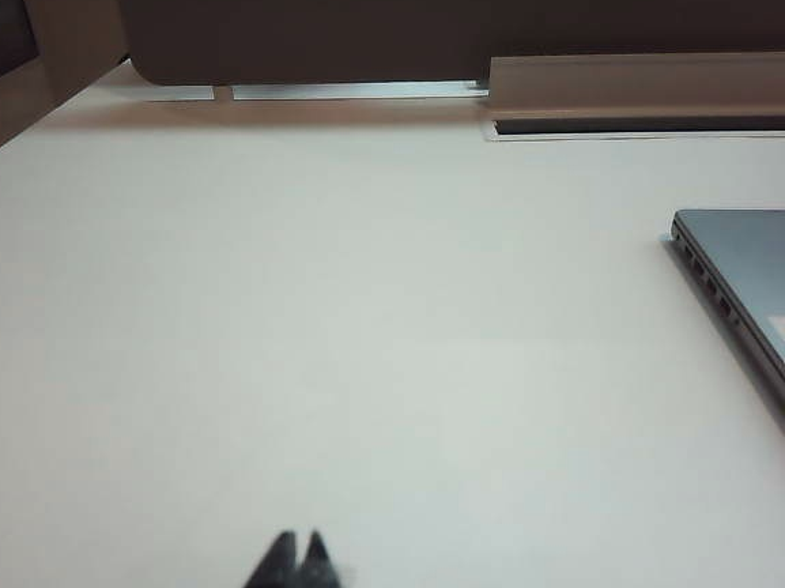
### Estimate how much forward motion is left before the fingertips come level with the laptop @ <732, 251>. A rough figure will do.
29cm

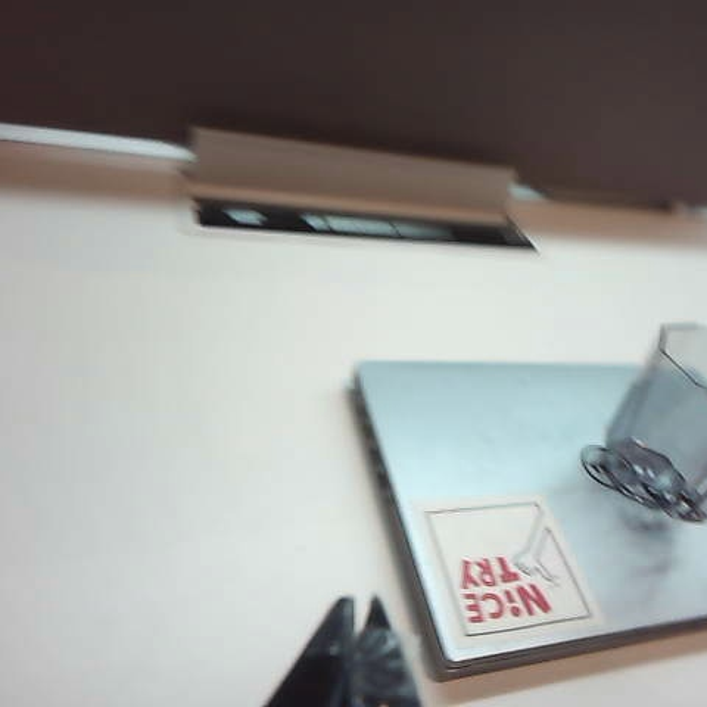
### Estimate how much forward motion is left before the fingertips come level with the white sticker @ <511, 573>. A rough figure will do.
20cm

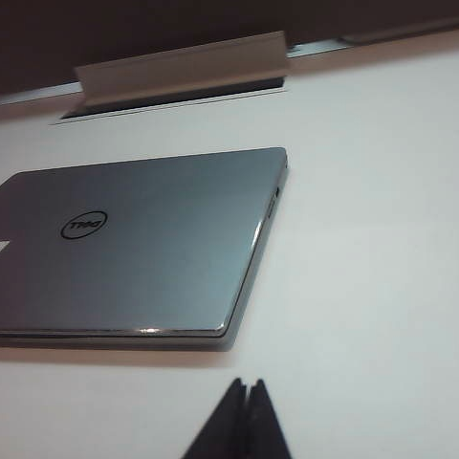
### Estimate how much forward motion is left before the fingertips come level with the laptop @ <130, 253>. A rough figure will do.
21cm

